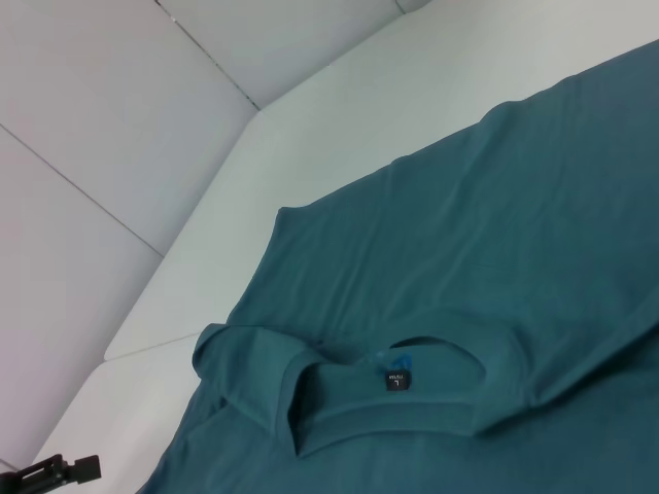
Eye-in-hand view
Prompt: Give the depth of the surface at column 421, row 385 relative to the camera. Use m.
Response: Approx. 0.408 metres.

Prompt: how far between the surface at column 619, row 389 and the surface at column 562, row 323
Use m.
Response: Approx. 0.059 metres.

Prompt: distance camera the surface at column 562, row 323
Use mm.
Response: Approx. 361 millimetres.

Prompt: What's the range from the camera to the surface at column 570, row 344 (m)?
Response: Approx. 0.347 metres.

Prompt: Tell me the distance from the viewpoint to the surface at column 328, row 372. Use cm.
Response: Approx. 48.8 centimetres.

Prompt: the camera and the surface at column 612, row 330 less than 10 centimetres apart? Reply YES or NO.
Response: NO.

